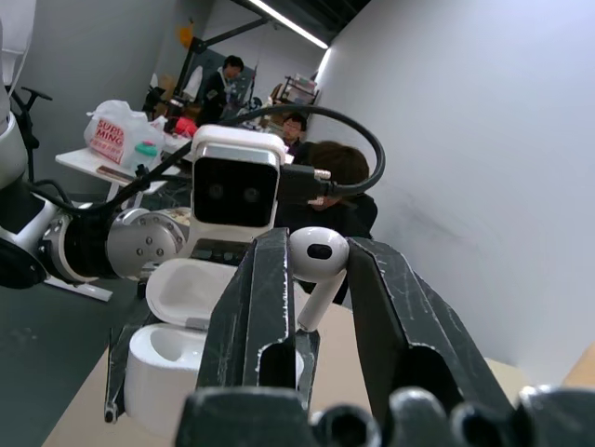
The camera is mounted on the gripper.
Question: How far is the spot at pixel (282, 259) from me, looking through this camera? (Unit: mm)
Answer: 77 millimetres

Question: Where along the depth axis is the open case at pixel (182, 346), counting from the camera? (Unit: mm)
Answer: 120 millimetres

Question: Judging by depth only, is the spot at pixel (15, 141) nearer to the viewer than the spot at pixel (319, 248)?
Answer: Nope

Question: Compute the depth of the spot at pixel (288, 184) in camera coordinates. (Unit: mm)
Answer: 193 millimetres

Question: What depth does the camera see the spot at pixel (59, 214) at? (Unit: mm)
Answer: 303 millimetres

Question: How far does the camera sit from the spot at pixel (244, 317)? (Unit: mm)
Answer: 64 millimetres

